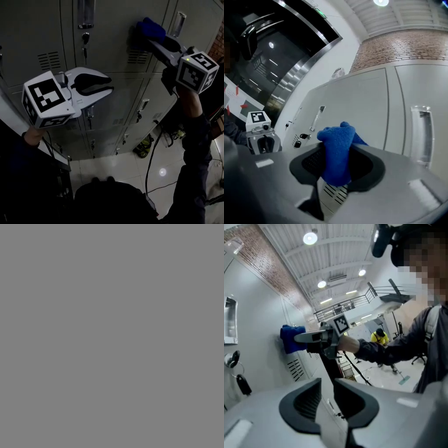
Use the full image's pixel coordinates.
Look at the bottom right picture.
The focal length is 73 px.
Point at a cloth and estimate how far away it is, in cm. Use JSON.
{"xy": [291, 337], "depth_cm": 18.9}
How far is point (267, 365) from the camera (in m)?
0.13
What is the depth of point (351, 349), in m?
0.29
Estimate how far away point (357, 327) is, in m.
3.95
